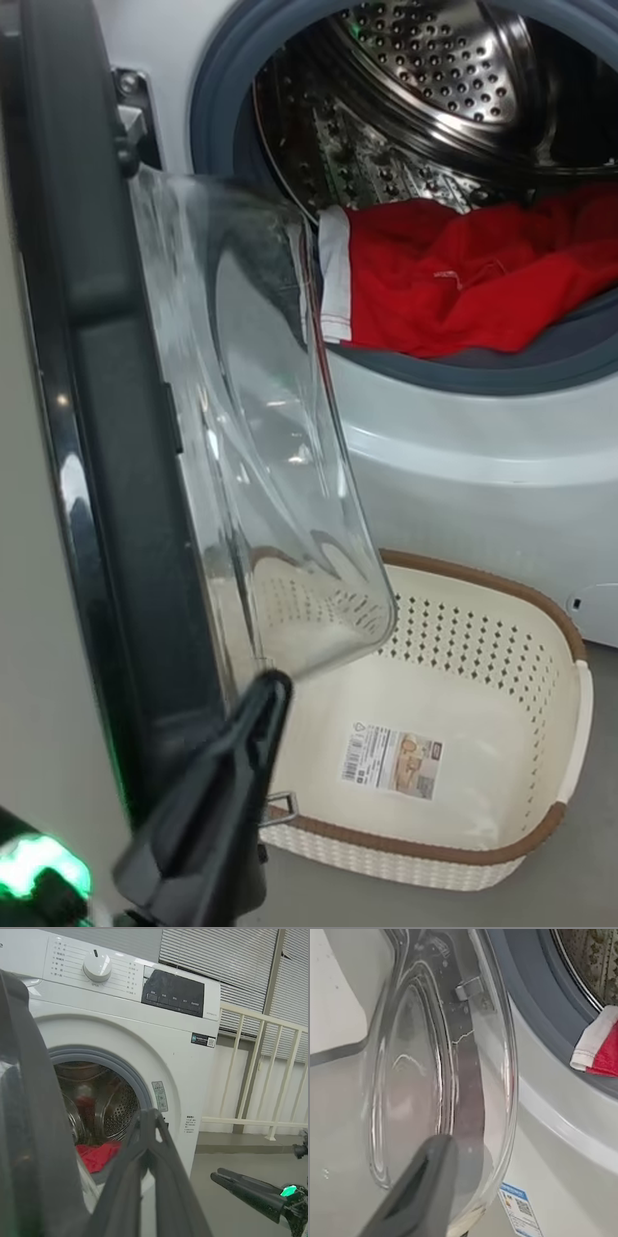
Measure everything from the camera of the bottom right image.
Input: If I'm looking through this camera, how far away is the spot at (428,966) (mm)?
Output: 305 mm
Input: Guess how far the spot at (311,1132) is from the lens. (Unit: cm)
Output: 25.8 cm
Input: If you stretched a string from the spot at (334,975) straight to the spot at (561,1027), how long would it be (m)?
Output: 0.241 m
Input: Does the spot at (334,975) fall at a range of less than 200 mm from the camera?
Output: no
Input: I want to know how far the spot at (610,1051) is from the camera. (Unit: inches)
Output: 17.0 in
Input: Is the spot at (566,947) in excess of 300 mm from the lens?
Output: yes
